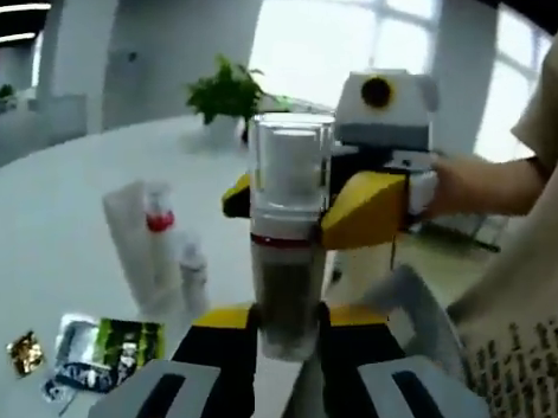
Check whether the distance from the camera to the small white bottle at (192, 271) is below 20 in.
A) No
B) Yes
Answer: B
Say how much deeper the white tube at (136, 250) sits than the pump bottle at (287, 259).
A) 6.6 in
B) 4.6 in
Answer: A
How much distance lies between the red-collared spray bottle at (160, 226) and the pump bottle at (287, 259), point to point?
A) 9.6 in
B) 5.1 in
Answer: A
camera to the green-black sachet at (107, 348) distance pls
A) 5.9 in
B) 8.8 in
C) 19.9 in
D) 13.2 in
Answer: B
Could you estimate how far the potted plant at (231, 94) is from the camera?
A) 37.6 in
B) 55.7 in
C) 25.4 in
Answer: A
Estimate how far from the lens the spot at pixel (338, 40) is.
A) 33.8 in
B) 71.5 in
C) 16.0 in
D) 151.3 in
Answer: B
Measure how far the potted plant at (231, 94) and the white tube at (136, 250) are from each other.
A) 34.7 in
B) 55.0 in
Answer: A
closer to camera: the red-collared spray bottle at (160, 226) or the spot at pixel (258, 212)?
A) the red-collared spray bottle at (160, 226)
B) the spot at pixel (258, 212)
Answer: B
